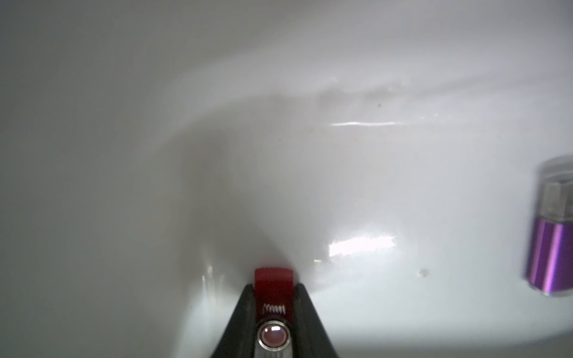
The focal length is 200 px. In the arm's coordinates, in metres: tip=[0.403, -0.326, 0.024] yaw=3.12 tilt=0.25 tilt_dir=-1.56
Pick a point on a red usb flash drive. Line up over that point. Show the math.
Red usb flash drive: at (274, 279)
Where the gripper would land: (280, 292)
Offset right in the image ≈ -0.003 m
Offset up in the image ≈ 0.008 m
Image right, in the arm's axes = (cos(yaw), sin(yaw)) = (cos(3.12), sin(3.12)) = (-1.000, 0.022)
Image up, in the arm's axes = (-sin(yaw), cos(yaw)) = (-0.022, -1.000)
Move = offset right × image right + offset up × image up = -0.003 × (-1.000, 0.022) + 0.008 × (-0.022, -1.000) = (0.003, -0.008) m
Target = tip + move = (0.403, -0.326) + (0.003, -0.008) = (0.406, -0.334) m
Distance to move = √(0.003² + (-0.008)²) = 0.009 m
Lined up already (within 0.02 m)? 0.009 < 0.02, so yes
